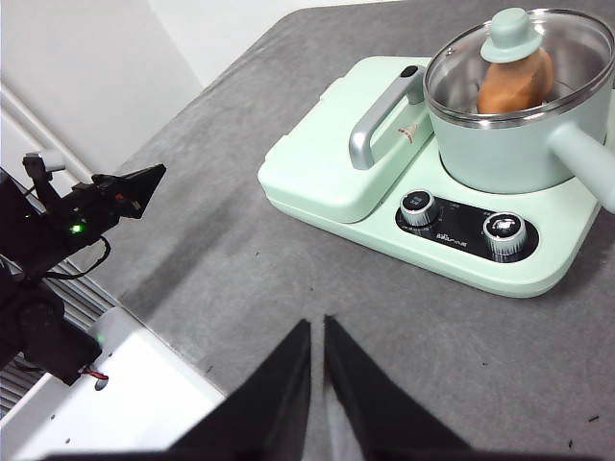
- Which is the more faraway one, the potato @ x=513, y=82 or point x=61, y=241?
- That's point x=61, y=241.
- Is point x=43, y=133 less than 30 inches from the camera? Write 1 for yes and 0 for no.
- 0
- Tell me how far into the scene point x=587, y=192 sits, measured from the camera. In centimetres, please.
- Approximately 37.6 centimetres.
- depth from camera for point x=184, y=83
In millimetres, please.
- Depth: 1575 millimetres.
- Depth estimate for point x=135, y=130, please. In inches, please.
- Maybe 59.6 inches.
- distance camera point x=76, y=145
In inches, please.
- Depth: 55.4 inches.
